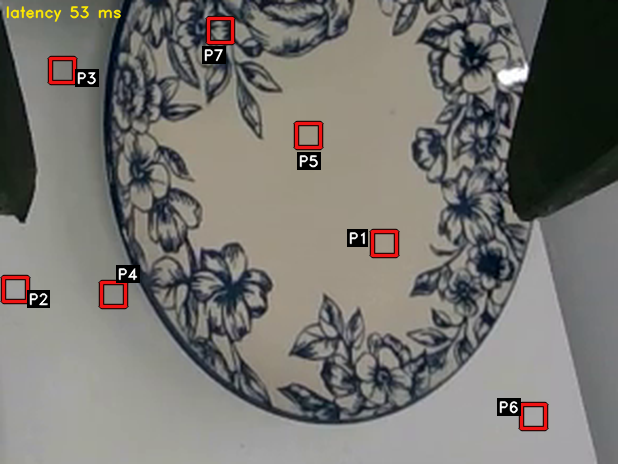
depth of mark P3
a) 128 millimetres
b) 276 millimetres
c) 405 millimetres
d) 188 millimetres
b) 276 millimetres

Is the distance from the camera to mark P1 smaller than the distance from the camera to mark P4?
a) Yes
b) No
b) No

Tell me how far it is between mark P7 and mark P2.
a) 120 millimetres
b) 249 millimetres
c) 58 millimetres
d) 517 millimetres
a) 120 millimetres

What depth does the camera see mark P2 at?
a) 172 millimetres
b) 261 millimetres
b) 261 millimetres

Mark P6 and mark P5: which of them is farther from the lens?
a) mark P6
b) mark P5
a) mark P6

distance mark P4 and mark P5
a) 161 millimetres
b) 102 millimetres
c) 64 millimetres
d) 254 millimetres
b) 102 millimetres

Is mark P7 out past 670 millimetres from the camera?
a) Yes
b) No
b) No

